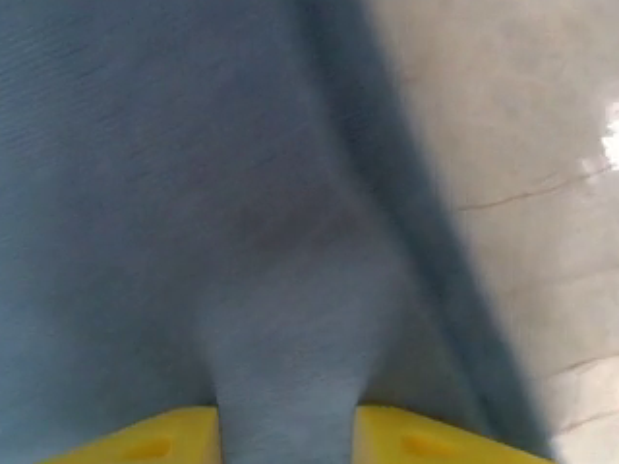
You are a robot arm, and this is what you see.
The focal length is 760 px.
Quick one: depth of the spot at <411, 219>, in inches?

about 3.3 in

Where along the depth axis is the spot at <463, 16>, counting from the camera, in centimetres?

about 7.2 cm

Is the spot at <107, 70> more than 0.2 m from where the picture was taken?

no

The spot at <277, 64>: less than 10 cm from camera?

yes

